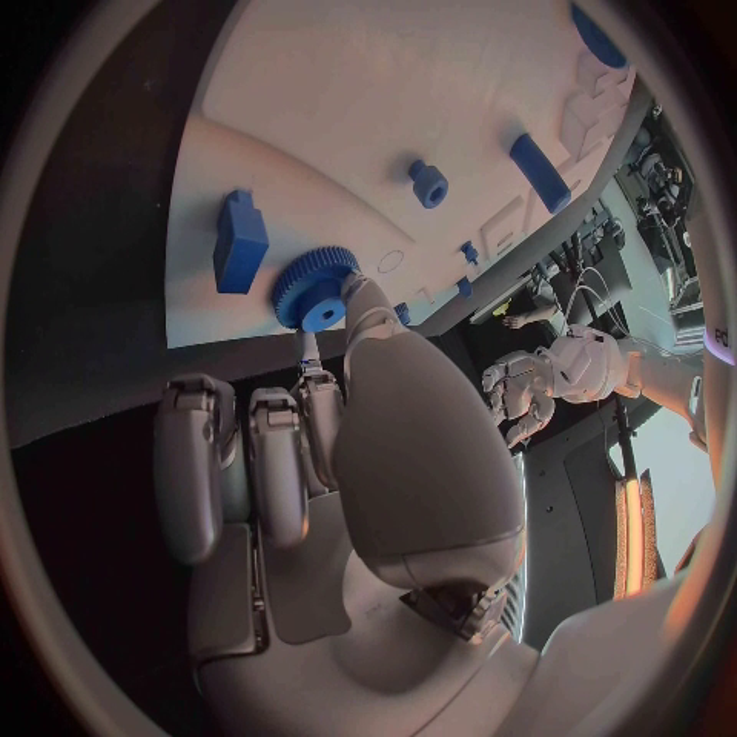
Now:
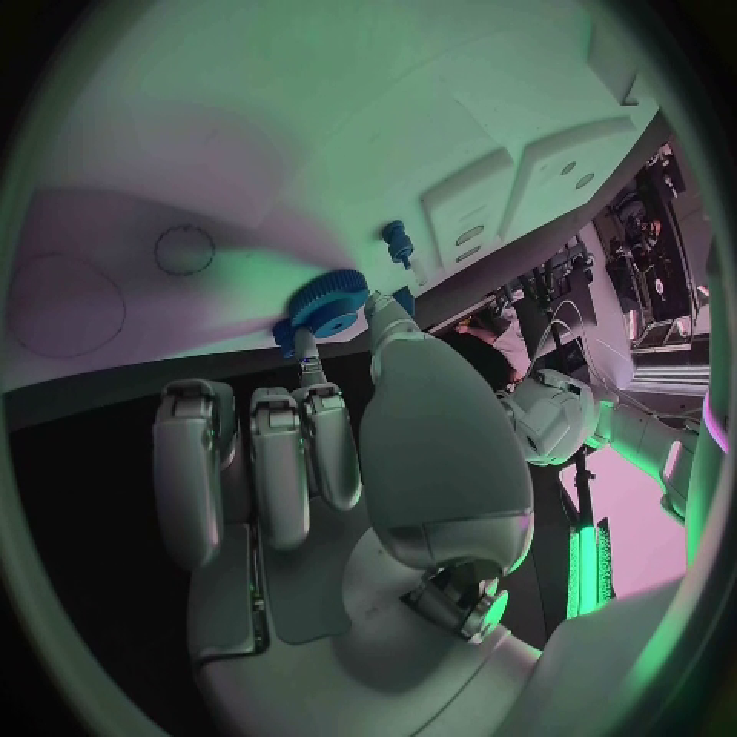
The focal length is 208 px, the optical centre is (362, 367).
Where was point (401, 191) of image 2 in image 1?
[473, 228]
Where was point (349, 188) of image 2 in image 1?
[454, 232]
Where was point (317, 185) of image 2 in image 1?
[445, 233]
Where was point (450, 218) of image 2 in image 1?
[494, 235]
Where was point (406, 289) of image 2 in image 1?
[466, 278]
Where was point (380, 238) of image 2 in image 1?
[459, 251]
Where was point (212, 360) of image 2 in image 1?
[342, 338]
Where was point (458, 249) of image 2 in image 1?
[498, 248]
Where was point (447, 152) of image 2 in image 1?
[493, 208]
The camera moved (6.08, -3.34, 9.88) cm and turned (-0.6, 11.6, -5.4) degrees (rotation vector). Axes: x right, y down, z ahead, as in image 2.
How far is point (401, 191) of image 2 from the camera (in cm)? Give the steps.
In image 1: (473, 228)
Lens distortion: too large to triangulate
Depth by eye ≈ 8.1 cm
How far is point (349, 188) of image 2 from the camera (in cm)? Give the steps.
In image 1: (454, 232)
Lens distortion: too large to triangulate
Depth by eye ≈ 6.9 cm
